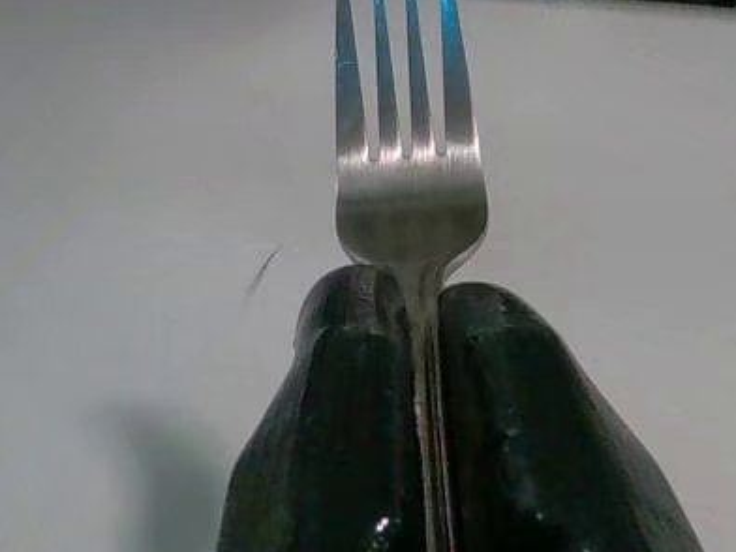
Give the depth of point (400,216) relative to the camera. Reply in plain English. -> The z-distance from the camera to point (400,216) is 11.9 cm.
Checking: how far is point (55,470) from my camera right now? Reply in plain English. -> Point (55,470) has a depth from the camera of 18.0 cm.
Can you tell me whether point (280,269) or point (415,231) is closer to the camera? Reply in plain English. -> Checking point (280,269) against point (415,231), the one with less depth is point (415,231).
